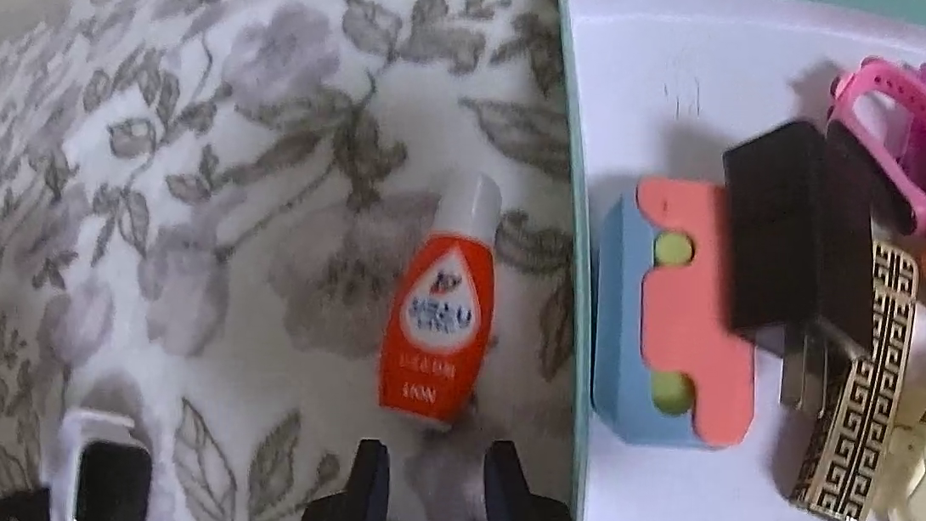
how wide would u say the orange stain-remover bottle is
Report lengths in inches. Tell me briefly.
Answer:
About 1.0 inches, judging by the image.
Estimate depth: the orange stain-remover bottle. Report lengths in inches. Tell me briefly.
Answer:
5.3 inches, roughly.
